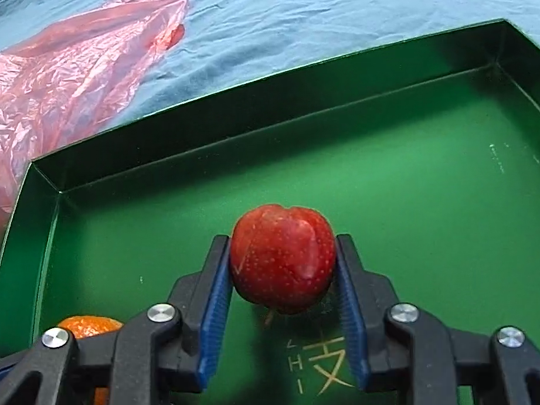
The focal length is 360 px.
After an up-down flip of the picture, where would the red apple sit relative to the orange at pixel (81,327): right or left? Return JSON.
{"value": "right"}
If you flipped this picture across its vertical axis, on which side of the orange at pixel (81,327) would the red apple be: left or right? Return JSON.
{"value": "left"}
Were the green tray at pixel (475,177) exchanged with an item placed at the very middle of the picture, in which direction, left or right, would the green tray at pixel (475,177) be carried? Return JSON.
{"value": "left"}
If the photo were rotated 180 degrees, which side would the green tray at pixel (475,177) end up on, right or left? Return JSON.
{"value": "left"}
